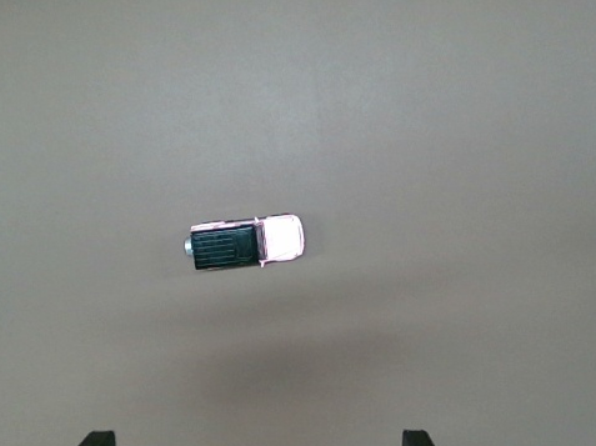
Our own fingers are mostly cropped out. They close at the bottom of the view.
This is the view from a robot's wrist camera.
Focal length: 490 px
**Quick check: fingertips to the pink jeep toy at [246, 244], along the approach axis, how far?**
Approximately 0.368 metres.

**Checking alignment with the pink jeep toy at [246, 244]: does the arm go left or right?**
Left.

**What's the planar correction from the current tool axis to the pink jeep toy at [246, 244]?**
Left: 0.039 metres, then up: 0.045 metres.

